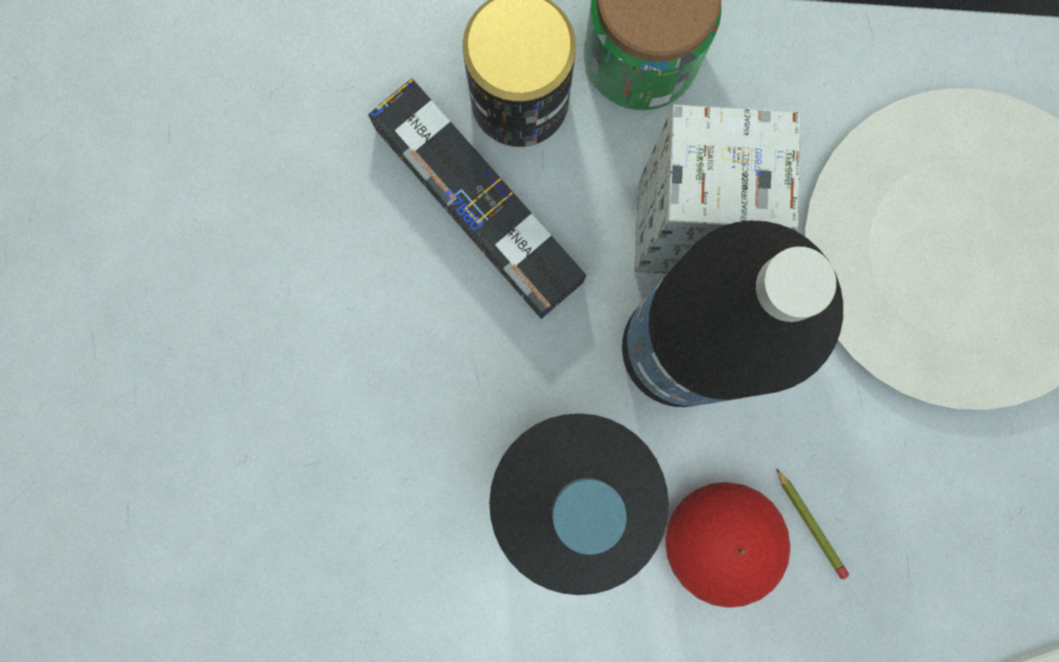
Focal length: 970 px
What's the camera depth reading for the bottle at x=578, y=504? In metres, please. Approximately 0.396 metres
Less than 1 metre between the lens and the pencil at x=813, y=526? Yes
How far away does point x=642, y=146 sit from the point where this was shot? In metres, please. Approximately 0.731 metres
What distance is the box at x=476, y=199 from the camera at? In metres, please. Approximately 0.687 metres
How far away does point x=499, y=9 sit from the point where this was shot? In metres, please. Approximately 0.628 metres
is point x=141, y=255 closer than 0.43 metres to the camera No
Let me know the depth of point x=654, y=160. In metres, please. Approximately 0.635 metres
